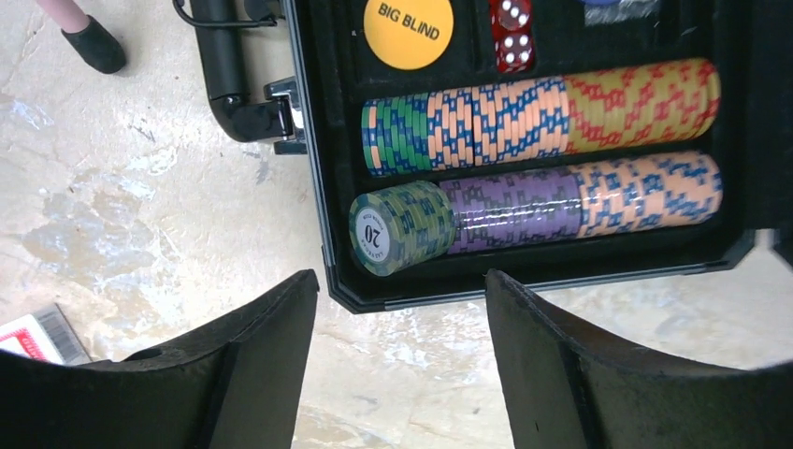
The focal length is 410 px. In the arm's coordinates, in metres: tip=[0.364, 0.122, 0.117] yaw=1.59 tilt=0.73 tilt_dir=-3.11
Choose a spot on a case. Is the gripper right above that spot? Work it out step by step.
Case: pixel (730, 32)
Going straight down, the gripper lands at: (401, 269)
Error right in the image ≈ 0.154 m
Error up in the image ≈ 0.115 m
Image right, in the arm's axes = (cos(yaw), sin(yaw)) = (cos(1.59), sin(1.59)) = (-0.019, 1.000)
Image up, in the arm's axes = (-sin(yaw), cos(yaw)) = (-1.000, -0.019)
Move = error right × image right + error up × image up = 0.154 × (-0.019, 1.000) + 0.115 × (-1.000, -0.019) = (-0.118, 0.152) m
New position = tip + move = (0.364, 0.122) + (-0.118, 0.152) = (0.246, 0.274) m
Length of the move = √((-0.118)² + 0.152²) = 0.192 m
Lined up (within 0.02 m)? 0.192 ≥ 0.02, so no
